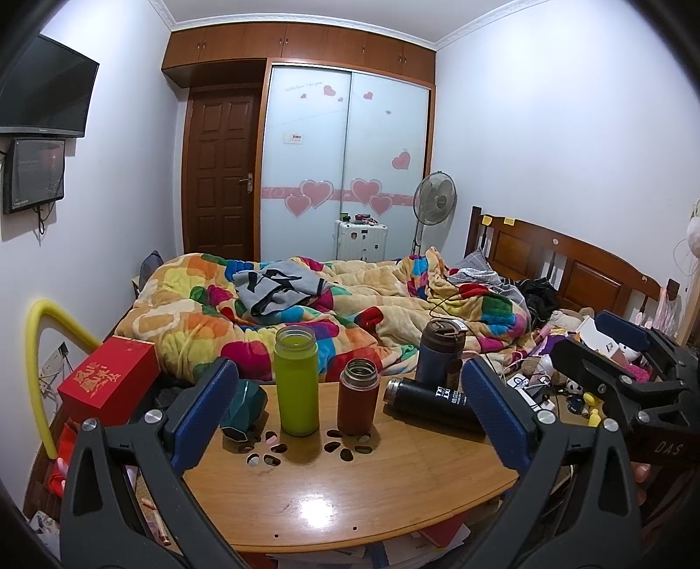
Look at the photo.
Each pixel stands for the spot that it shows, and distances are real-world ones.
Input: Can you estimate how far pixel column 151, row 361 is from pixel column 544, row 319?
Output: approximately 141.8 centimetres
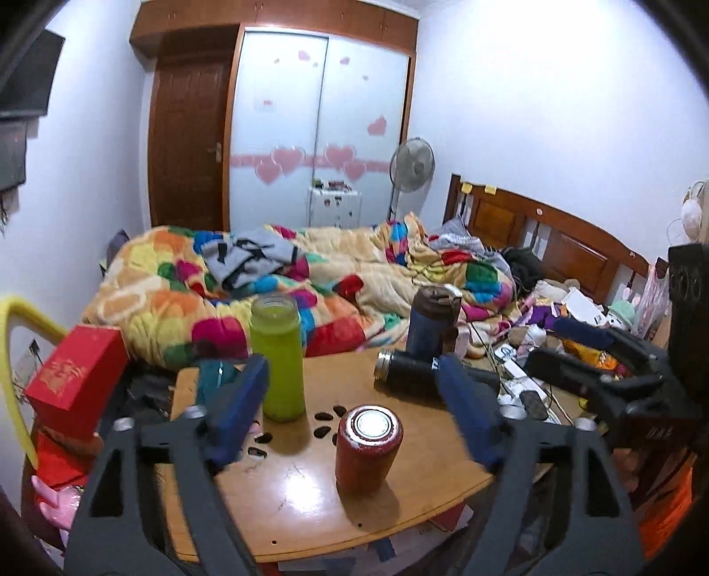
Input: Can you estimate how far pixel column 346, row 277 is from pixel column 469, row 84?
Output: approximately 168.2 centimetres
